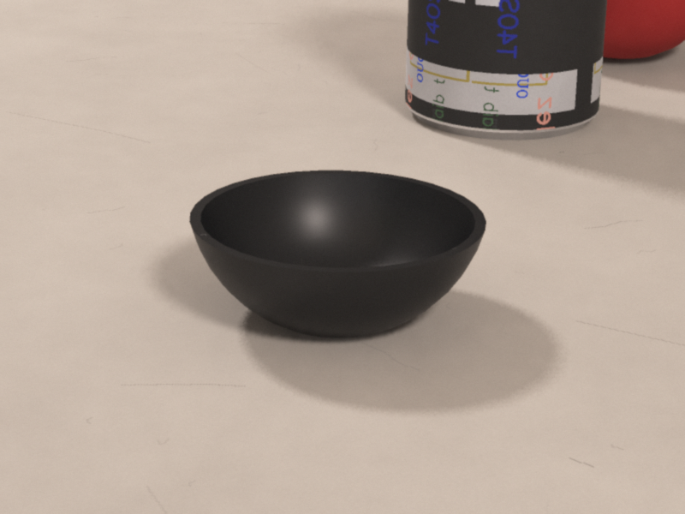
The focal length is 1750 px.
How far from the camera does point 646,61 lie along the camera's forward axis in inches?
29.62

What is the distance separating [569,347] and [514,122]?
7.11 inches

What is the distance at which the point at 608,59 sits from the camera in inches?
29.68

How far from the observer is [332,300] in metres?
0.45

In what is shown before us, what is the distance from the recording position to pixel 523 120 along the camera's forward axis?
0.64 m

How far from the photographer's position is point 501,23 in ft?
2.05

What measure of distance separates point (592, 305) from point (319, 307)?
0.09 metres

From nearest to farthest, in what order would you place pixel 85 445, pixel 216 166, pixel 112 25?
pixel 85 445 < pixel 216 166 < pixel 112 25

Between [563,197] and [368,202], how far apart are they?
9.7cm

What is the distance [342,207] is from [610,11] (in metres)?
0.24

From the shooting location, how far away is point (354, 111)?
67.3 centimetres

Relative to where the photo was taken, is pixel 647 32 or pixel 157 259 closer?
pixel 157 259

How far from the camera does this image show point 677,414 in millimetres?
435

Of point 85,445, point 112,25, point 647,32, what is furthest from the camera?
point 112,25

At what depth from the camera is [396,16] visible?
0.82 metres

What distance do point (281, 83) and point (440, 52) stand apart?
0.305 ft

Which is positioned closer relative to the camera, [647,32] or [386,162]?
[386,162]

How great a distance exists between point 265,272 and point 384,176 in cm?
7.7

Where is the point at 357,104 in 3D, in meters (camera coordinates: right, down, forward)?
(0.006, -0.059, 0.682)

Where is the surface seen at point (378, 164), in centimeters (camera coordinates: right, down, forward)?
(1.3, -3.3, 61.4)

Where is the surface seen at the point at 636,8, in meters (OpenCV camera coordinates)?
(0.120, -0.101, 0.715)

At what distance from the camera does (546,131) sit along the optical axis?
0.64 metres
